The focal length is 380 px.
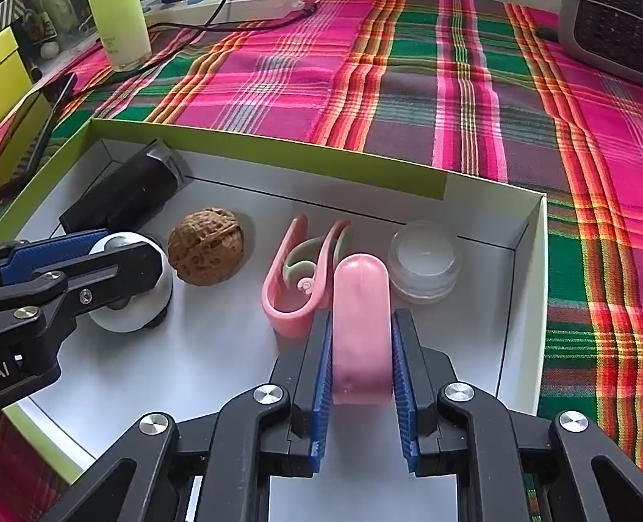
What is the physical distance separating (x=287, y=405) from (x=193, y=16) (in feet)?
1.320

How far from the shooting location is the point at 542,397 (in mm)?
111

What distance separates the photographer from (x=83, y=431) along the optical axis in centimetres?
12.0

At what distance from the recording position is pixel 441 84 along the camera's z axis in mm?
217

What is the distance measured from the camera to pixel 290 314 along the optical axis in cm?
12.3

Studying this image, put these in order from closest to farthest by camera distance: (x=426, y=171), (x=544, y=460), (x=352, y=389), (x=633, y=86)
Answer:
(x=544, y=460)
(x=352, y=389)
(x=426, y=171)
(x=633, y=86)

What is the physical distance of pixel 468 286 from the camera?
13.7 cm

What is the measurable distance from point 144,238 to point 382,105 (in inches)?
6.02

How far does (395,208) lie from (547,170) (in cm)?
9.4

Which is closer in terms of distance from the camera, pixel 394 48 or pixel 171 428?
pixel 171 428

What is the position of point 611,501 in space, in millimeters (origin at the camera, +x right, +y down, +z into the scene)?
(53, 48, 44)

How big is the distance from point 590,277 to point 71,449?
23.1 centimetres

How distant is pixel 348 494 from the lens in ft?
0.339

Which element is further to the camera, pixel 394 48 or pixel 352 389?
pixel 394 48

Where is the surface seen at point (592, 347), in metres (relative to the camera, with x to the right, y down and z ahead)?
(0.103, 0.037, 0.115)

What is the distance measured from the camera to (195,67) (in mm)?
264

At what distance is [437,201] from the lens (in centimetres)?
13.8

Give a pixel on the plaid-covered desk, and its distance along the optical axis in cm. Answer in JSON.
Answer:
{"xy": [634, 196], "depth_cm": 15.2}

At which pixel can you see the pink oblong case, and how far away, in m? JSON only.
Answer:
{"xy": [360, 327], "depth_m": 0.109}
